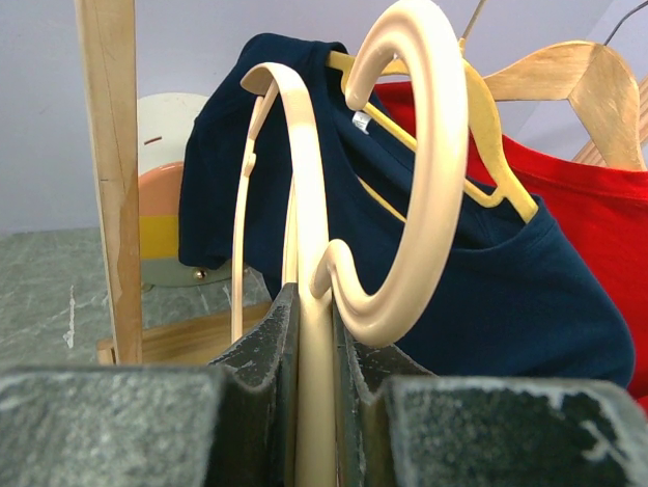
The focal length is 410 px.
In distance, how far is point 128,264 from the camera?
0.23 metres

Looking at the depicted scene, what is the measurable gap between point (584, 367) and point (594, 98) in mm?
206

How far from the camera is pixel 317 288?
123 mm

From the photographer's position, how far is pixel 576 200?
1.133ft

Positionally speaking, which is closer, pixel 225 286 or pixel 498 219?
pixel 498 219

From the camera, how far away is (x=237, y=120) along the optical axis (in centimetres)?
39.2

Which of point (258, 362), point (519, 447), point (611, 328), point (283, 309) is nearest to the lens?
point (519, 447)

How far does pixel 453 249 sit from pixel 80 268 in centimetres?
58.3

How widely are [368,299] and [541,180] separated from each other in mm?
337

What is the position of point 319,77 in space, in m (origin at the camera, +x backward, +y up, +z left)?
(-0.323, 0.132, 0.003)

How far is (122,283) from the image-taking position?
9.42 inches

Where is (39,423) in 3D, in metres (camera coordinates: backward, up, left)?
(-0.030, -0.013, 0.021)

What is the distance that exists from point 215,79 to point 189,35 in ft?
0.23

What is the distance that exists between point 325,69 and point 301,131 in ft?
0.59

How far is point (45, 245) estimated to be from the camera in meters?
0.63

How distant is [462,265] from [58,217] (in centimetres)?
64.6

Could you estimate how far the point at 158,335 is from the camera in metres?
0.54

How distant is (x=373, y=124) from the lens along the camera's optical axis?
319 millimetres

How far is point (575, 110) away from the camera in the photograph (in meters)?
0.32

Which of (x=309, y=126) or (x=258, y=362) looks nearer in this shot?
(x=258, y=362)

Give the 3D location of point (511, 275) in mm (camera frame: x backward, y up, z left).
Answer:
(-250, -20, -116)

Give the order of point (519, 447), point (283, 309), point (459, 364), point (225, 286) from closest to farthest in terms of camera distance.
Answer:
point (519, 447) → point (283, 309) → point (459, 364) → point (225, 286)

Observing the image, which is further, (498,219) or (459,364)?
(459,364)
